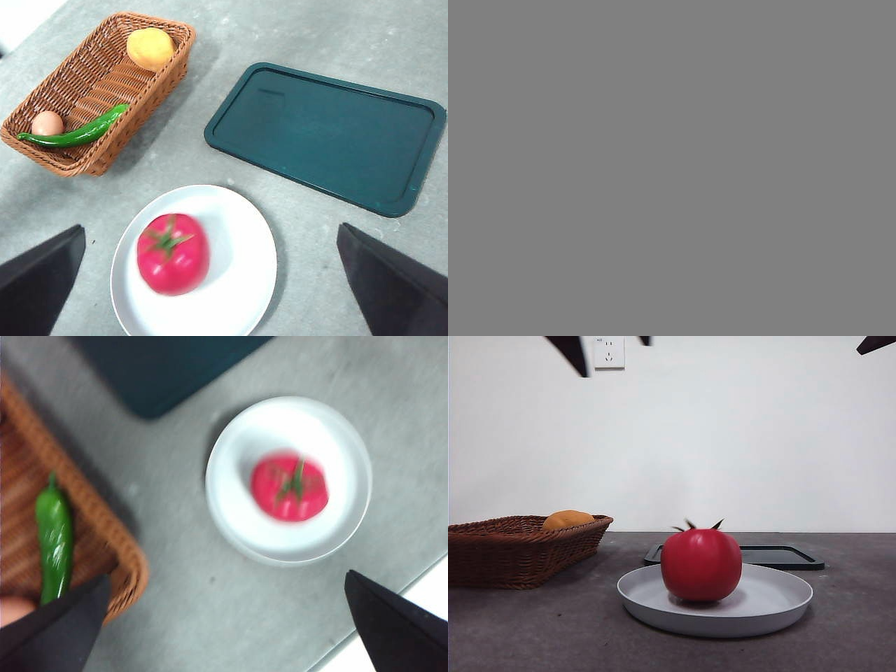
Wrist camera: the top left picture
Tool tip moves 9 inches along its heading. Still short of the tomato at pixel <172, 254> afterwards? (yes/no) no
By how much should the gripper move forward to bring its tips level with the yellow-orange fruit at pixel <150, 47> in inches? about 17.0 inches
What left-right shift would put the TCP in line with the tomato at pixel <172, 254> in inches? 1.5 inches to the left
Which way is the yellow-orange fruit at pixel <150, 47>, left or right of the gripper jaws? left
